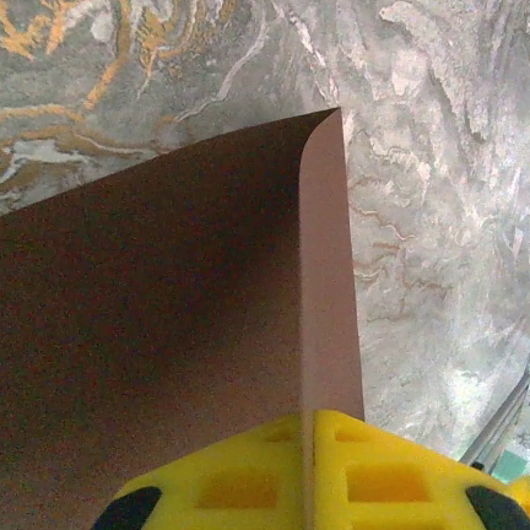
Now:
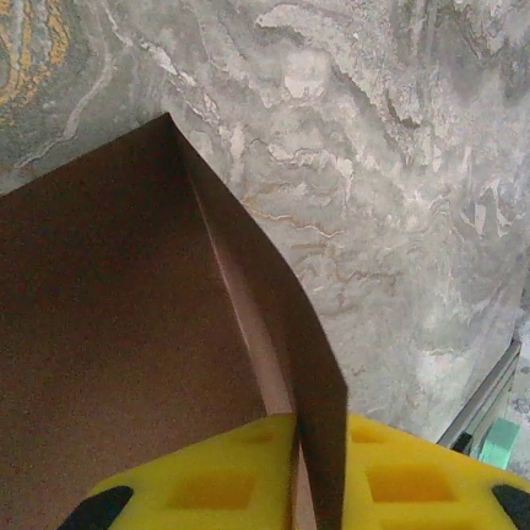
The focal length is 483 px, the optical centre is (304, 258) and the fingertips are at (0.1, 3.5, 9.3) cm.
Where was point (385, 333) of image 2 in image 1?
[431, 346]
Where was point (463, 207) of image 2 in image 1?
[506, 230]
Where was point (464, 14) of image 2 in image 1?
out of view
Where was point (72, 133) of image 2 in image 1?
[224, 94]
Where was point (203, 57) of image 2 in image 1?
[334, 39]
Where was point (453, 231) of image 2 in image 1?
[495, 252]
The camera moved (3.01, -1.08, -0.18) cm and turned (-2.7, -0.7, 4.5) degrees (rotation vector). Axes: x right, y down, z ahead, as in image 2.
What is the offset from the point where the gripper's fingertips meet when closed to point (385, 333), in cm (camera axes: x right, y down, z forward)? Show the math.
Match in image 1: (431, 346)
Lens distortion: small
Corrected for the turn = (431, 346) rotated by (2.7, 0.7, -4.5) degrees = (442, 313)
Shift in x = 442 - 385 = 57 px
Pixels from centre = 442 - 304 = 138 px
Depth = (focal length * move right - pixels from centre * move ahead) / shift = (483 * 3.01 - 138 * (-0.18)) / 57 = (1453.83 - (-24.84)) / 57 = 1478.67 / 57 = 25.9 cm
Right of the camera = (x - centre x) * depth / focal length = (385 - 304) * 25.9 / 483 = 4.3 cm
Down from the camera = (y - centre y) * depth / focal length = (333 - 258) * 25.9 / 483 = 4.0 cm
Offset = (right, down, depth) - fingertips = (4.3, 4.0, 25.9) - (0.1, 3.5, 9.3) = (4.2, 0.5, 16.6) cm
Between the fingers? no
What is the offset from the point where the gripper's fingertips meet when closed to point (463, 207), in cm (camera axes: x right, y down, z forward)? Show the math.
Match in image 1: (506, 230)
Lens distortion: small
Corrected for the turn = (506, 230) rotated by (2.7, 0.7, -4.5) degrees = (510, 191)
Shift in x = 510 - 463 = 47 px
Pixels from centre = 510 - 304 = 206 px
Depth = (focal length * move right - pixels from centre * move ahead) / shift = (483 * 3.01 - 206 * (-0.18)) / 47 = (1453.83 - (-37.08)) / 47 = 1490.91 / 47 = 31.7 cm
Right of the camera = (x - centre x) * depth / focal length = (463 - 304) * 31.7 / 483 = 10.4 cm
Down from the camera = (y - centre y) * depth / focal length = (207 - 258) * 31.7 / 483 = -3.3 cm
Offset = (right, down, depth) - fingertips = (10.4, -3.3, 31.7) - (0.1, 3.5, 9.3) = (10.3, -6.8, 22.4) cm
Between the fingers? no
